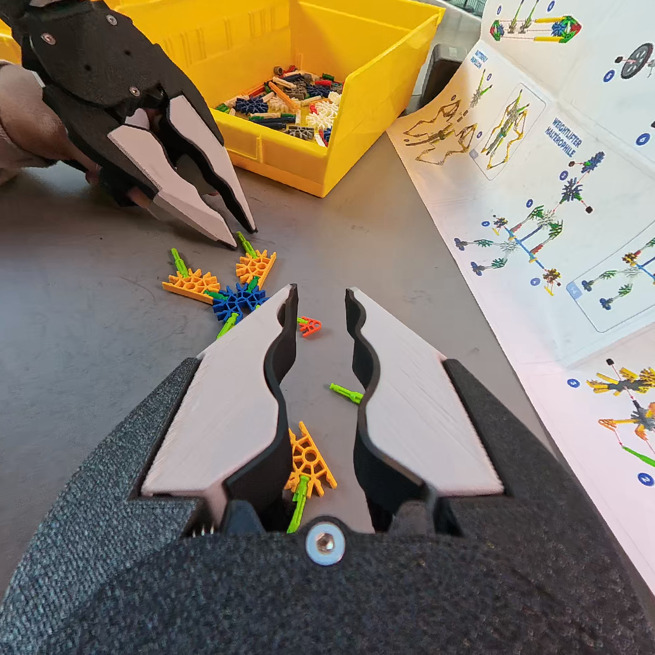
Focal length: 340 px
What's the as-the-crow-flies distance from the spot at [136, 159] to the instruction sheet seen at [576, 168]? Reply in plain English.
30.7 centimetres or so.
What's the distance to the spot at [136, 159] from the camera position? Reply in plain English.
Around 21.4 centimetres.
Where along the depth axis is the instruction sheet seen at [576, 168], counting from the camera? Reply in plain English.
It's roughly 25.1 centimetres from the lens.
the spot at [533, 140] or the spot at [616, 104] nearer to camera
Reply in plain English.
I'd say the spot at [616, 104].
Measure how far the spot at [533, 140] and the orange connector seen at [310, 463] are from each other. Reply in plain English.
The distance is about 31.6 centimetres.
